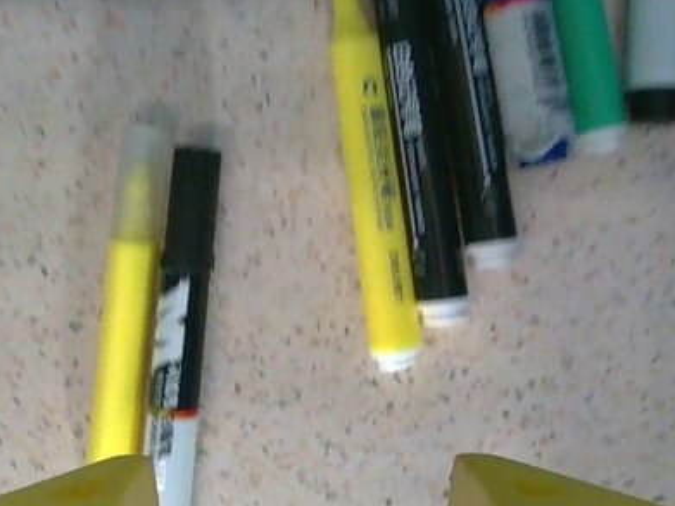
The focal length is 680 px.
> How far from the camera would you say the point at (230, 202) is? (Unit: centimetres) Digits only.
21.3
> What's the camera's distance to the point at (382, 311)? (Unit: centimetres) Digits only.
19.8
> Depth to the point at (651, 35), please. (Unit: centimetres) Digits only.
19.3
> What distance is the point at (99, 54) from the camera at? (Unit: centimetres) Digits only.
21.4
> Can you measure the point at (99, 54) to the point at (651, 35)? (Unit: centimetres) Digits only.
16.7
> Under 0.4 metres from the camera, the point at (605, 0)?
yep
